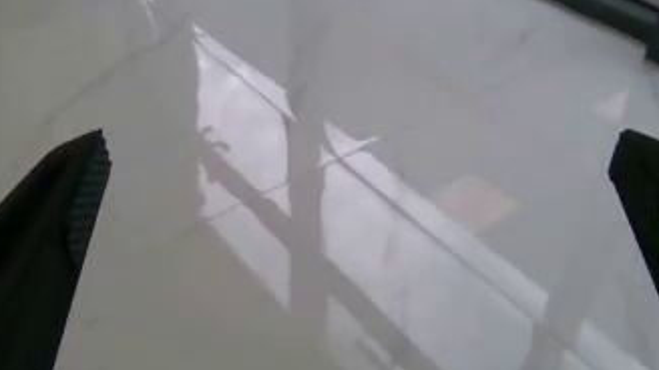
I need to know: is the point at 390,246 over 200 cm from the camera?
No.
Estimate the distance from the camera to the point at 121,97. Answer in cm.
135.9 cm.
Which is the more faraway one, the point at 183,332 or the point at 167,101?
The point at 167,101.
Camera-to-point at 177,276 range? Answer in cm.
101.6 cm.
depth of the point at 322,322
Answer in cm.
96.8 cm.
